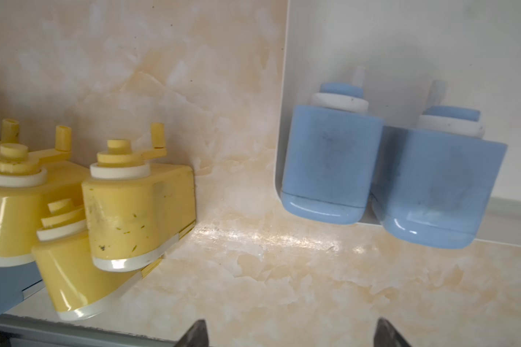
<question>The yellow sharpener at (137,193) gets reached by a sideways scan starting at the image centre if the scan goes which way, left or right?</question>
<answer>left</answer>
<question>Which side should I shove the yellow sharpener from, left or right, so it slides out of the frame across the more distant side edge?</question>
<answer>left</answer>
